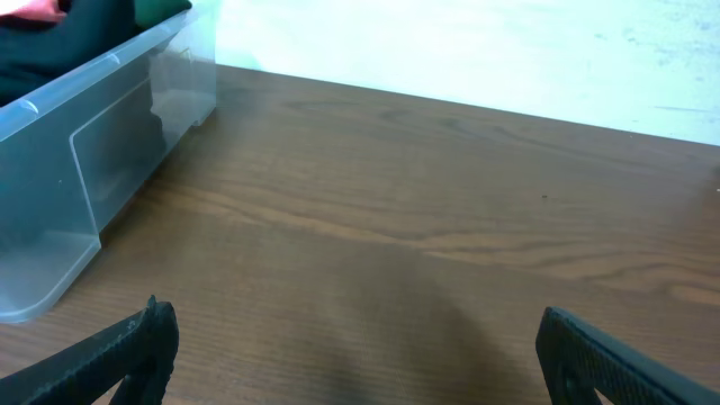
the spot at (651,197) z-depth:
442 millimetres
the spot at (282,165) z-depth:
407 millimetres
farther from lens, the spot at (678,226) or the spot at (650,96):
the spot at (650,96)
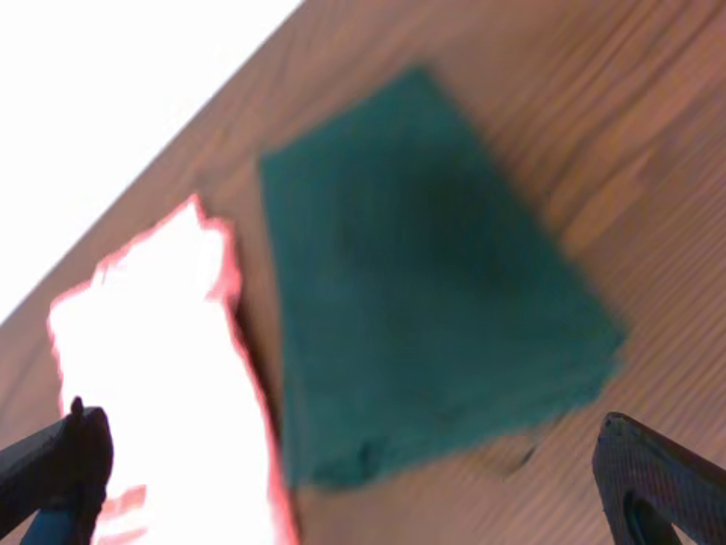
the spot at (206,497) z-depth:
301 millimetres
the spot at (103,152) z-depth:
446 millimetres
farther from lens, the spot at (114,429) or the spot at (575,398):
the spot at (114,429)
